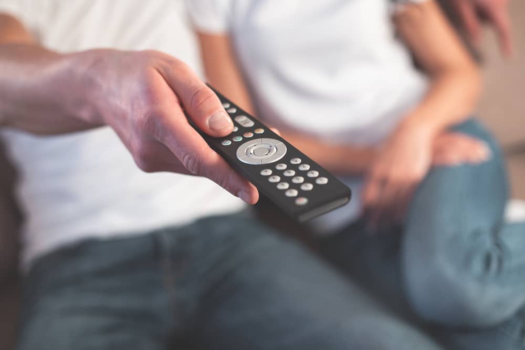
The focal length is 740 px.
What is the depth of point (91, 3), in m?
0.751
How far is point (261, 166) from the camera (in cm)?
55.7
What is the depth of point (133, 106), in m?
0.598
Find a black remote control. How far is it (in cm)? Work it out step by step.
Location: (277, 167)
Edges: (192, 124), (335, 208)
Span in the image = √((335 - 192)² + (208 - 124)²) = 166 px
True span ≈ 12.5 cm
Depth = focal length × true span / span in the image = 740 × 12.5 / 166 = 55.7 cm
